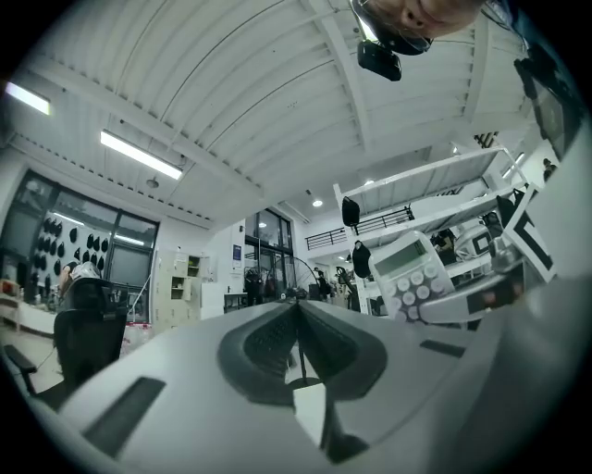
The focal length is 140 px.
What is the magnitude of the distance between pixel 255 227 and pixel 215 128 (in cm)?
418.4

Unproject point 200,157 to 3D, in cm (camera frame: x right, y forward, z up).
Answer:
(-123.2, 145.8, 99.7)

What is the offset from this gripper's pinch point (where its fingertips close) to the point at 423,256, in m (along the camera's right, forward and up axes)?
(0.160, 0.036, 0.025)

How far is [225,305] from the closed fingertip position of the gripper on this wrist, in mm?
3642

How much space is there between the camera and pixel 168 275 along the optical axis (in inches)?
75.78

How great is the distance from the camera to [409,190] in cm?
117.3

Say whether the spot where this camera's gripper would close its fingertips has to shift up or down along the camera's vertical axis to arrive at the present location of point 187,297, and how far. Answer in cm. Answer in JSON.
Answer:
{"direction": "down", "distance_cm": 108.5}

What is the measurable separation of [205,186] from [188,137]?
1.008 meters

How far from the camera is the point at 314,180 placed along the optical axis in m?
2.090

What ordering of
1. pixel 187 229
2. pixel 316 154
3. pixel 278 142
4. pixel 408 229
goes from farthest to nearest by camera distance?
pixel 187 229 > pixel 316 154 > pixel 278 142 > pixel 408 229

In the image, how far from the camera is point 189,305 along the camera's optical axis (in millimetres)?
2065

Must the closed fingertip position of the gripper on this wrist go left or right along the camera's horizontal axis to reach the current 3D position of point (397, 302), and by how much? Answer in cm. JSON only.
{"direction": "right", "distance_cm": 13.3}

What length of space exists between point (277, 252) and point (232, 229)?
7.728ft

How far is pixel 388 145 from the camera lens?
158.1 cm

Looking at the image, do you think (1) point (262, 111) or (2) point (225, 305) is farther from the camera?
(2) point (225, 305)

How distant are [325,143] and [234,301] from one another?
12.786 ft

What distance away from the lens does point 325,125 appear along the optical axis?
1.464m

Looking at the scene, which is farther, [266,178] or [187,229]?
[187,229]

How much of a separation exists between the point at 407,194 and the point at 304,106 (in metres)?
1.495

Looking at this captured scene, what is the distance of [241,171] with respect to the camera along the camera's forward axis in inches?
80.75

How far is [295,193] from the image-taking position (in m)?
2.313

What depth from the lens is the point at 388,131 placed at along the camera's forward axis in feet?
4.896

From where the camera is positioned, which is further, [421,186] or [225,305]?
[225,305]

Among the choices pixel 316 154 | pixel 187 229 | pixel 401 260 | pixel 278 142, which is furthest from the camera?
pixel 187 229

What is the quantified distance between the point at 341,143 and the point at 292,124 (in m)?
0.755

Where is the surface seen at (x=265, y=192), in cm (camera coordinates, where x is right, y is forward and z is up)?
(-56.9, 247.9, 79.3)

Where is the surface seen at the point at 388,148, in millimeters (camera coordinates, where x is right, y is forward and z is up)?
(1330, 1589, 1238)
